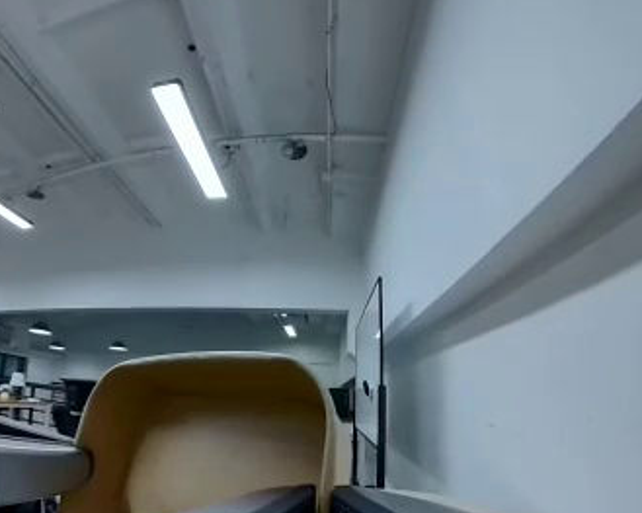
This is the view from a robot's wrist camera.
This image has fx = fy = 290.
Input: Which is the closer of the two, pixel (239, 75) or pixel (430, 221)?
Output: pixel (430, 221)
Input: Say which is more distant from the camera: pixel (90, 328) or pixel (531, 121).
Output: pixel (90, 328)
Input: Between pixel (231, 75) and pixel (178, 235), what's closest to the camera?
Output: pixel (231, 75)
